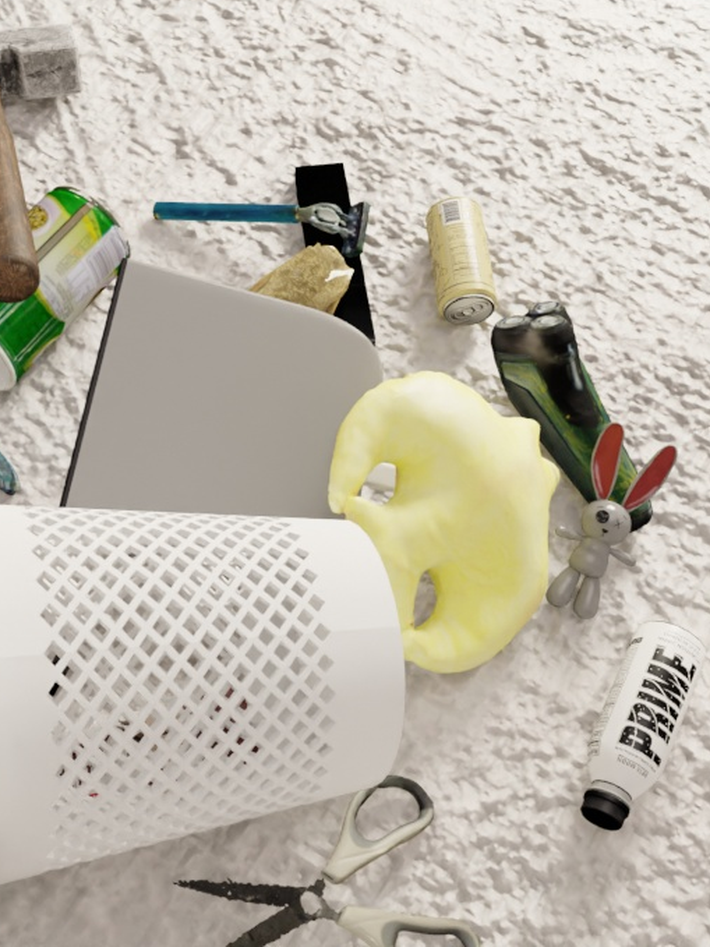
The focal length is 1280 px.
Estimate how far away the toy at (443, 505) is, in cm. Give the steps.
Edge pixels: (443, 372), (443, 673)
True size ≈ 16.7 cm
Size in pixels = 673 − 372 = 301 px
Depth = focal length × true size / size in pixels = 1280 × 16.7 / 301 = 71.0 cm
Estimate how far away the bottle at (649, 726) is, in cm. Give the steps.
Edge pixels: (674, 625), (600, 828)
True size ≈ 11.7 cm
Size in pixels = √((674 − 600)² + (828 − 625)²) = 216 px
Depth = focal length × true size / size in pixels = 1280 × 11.7 / 216 = 69.3 cm
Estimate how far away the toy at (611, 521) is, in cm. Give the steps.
Edge pixels: (622, 427), (551, 605)
True size ≈ 11.1 cm
Size in pixels = √((622 − 551)² + (605 − 427)²) = 192 px
Depth = focal length × true size / size in pixels = 1280 × 11.1 / 192 = 74.0 cm
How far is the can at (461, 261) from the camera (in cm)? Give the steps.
Edge pixels: (452, 198), (470, 325)
True size ≈ 8.4 cm
Size in pixels = √((470 − 452)² + (325 − 198)²) = 128 px
Depth = focal length × true size / size in pixels = 1280 × 8.4 / 128 = 84.0 cm
